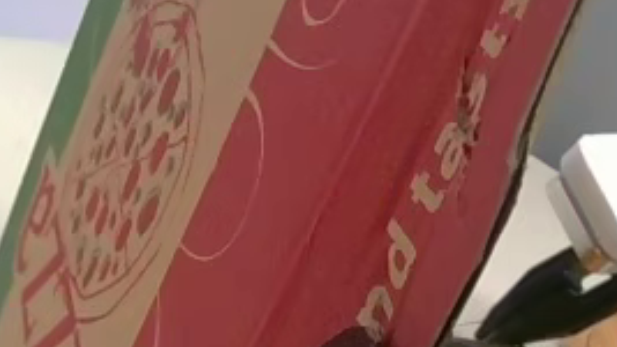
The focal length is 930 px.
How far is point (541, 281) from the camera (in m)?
0.395
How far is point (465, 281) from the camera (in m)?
0.089
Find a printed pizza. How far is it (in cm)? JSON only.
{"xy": [132, 133], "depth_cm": 20.7}
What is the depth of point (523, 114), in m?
0.089
